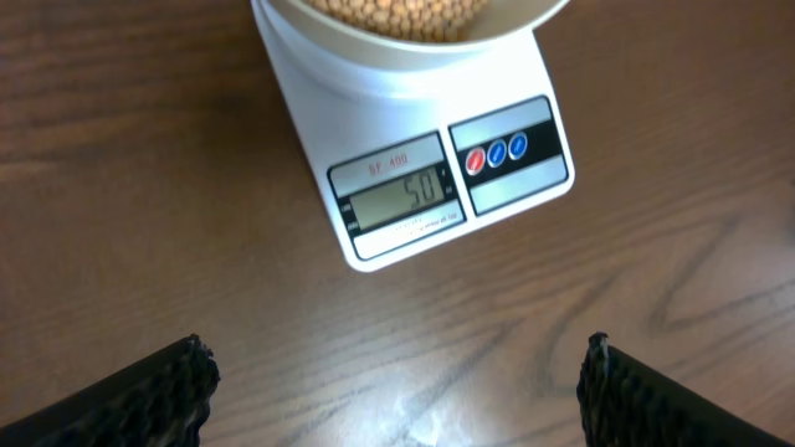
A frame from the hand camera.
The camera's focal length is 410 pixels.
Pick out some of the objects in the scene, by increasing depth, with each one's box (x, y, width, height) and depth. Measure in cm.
1. white bowl: [261, 0, 307, 71]; 19.0 cm
2. white digital kitchen scale: [252, 0, 322, 272]; 22.5 cm

